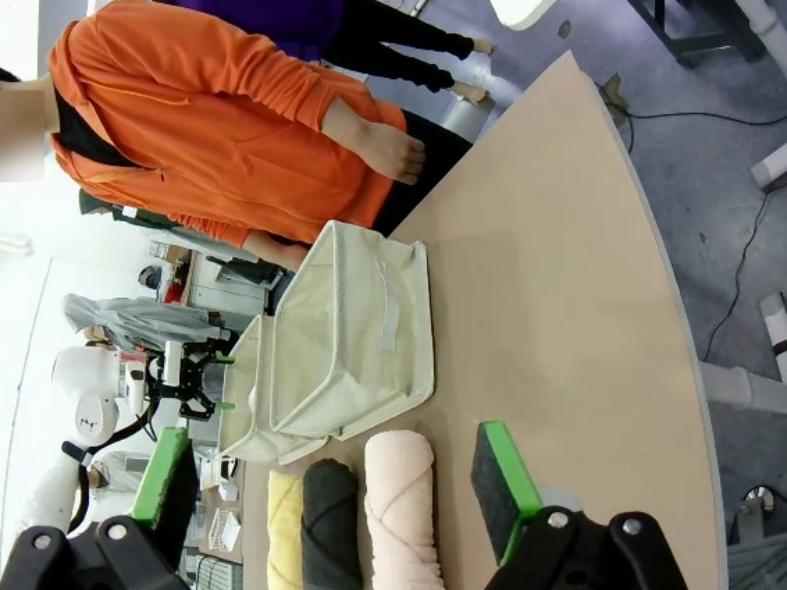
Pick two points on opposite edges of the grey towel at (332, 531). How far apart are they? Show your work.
Physical size ≈ 7.6 cm
Opposite edges: (301, 533), (356, 531)
Size in the image = √((356 − 301)² + (533 − 531)²) = 55 px
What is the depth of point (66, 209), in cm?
457.3
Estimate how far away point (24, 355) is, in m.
4.520
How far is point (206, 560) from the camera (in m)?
2.503
